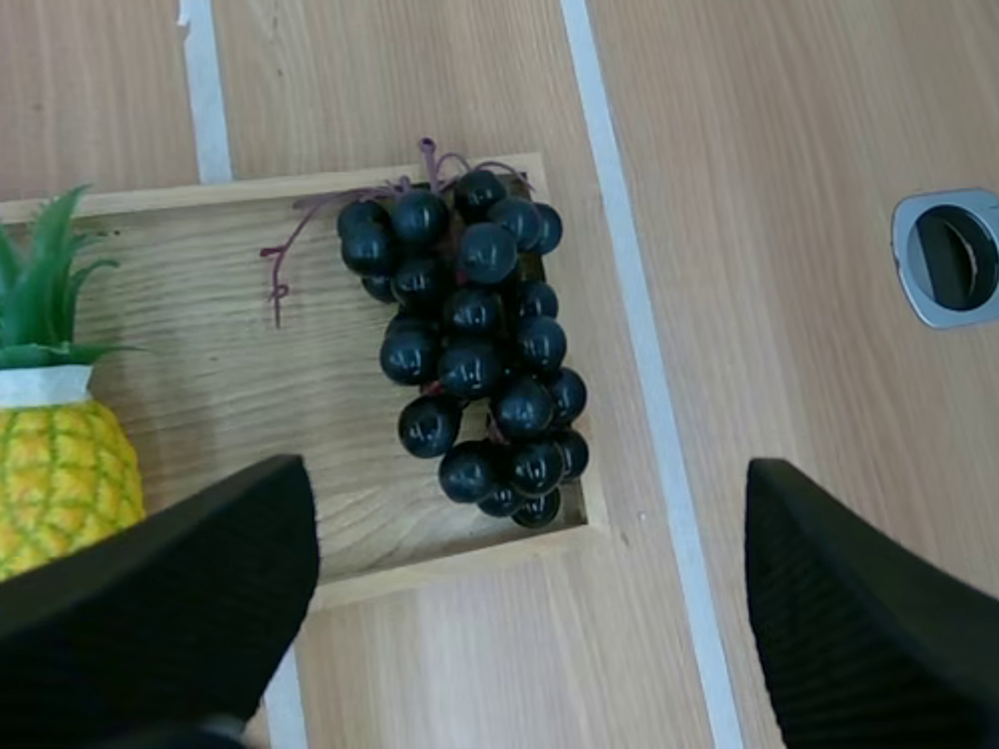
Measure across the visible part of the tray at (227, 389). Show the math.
Real span ≈ 15.9 cm
Opposite edges: (284, 178), (386, 591)
Span in pixels = √((386 − 284)² + (591 − 178)²) = 425 px
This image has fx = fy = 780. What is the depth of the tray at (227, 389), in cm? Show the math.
Depth = focal length × real span ÷ span in pixels = 780 × 15.9 ÷ 425 = 29.2 cm
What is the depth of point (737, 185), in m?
0.371
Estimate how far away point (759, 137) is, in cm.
37.9
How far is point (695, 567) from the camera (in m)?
0.331
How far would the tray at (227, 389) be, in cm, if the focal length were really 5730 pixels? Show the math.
Depth = focal length × real span ÷ span in pixels = 5730 × 15.9 ÷ 425 = 214.4 cm
